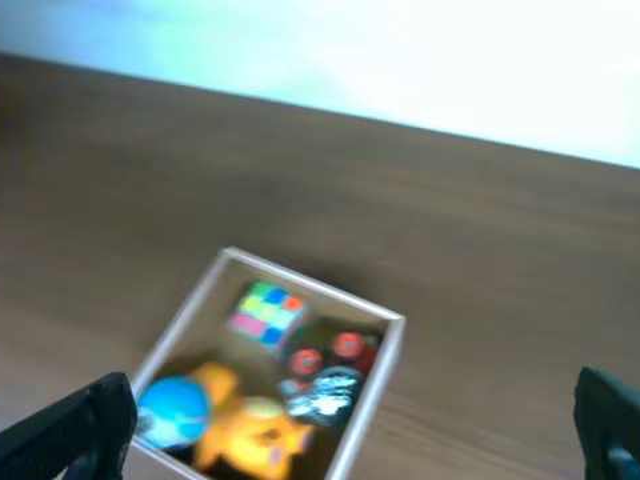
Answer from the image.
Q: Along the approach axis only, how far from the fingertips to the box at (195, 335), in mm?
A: Around 272 millimetres
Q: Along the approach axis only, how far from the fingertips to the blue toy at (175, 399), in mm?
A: Around 195 millimetres
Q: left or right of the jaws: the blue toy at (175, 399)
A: Left
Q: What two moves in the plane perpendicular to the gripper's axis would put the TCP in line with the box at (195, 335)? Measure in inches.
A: Left by 5.7 inches, down by 7.5 inches
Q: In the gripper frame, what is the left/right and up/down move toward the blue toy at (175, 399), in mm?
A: Left by 138 millimetres, down by 197 millimetres
